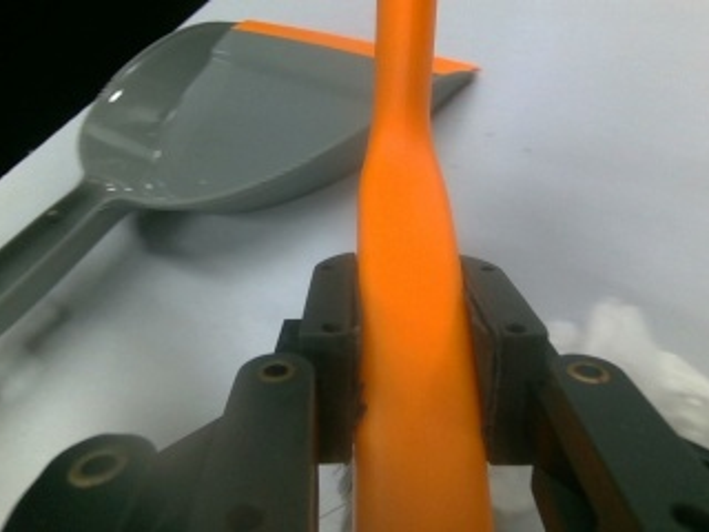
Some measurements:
<question>What's the distance from my viewpoint to point 481,147, in inches?</question>
<answer>7.7 in</answer>
<question>Any idea how far point 477,284 is from point 501,178, in inches?</question>
<answer>4.2 in</answer>
<question>Please identify which of point 162,404 and point 599,291 is nearest the camera.</question>
<answer>point 599,291</answer>
